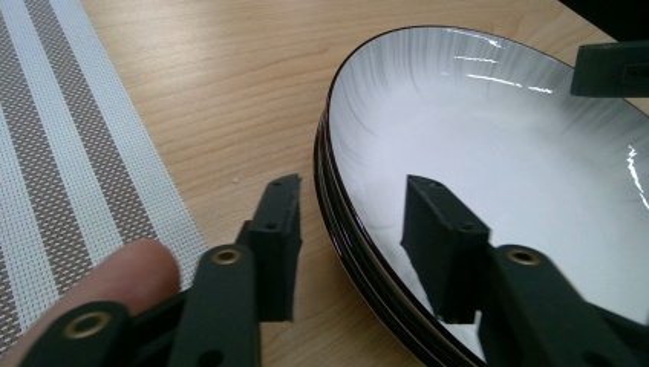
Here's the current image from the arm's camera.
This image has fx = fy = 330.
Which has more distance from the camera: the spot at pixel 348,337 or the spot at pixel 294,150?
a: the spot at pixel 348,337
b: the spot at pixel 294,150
b
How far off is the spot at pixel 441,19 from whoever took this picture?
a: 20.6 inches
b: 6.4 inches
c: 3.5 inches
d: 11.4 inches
d
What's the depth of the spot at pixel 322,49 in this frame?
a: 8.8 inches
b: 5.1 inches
a
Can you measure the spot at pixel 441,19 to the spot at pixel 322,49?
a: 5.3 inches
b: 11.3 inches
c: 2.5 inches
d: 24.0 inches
a
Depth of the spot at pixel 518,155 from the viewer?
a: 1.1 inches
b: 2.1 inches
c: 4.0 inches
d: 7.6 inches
d
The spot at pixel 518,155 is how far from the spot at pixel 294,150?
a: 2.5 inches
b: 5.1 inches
b
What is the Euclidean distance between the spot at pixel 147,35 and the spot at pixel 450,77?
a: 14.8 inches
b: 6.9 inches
b
